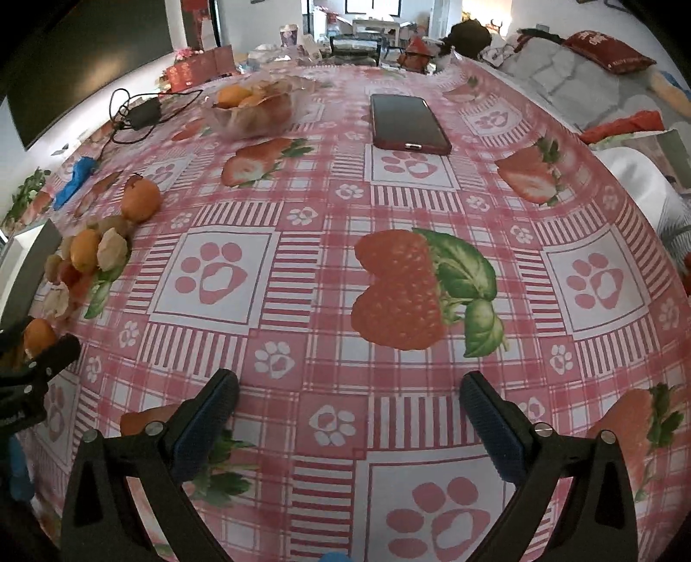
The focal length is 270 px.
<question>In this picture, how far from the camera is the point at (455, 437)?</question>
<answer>0.100 meters, roughly.</answer>
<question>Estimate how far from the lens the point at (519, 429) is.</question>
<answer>Depth: 0.063 meters.</answer>
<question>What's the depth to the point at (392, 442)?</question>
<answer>Looks like 0.100 meters.</answer>
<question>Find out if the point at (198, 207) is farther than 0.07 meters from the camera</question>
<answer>yes</answer>
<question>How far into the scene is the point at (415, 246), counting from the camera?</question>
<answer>That's 0.154 meters.</answer>
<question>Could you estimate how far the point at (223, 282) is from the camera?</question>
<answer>Somewhere near 0.139 meters.</answer>
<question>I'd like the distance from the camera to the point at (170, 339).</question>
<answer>Roughly 0.120 meters from the viewpoint.</answer>
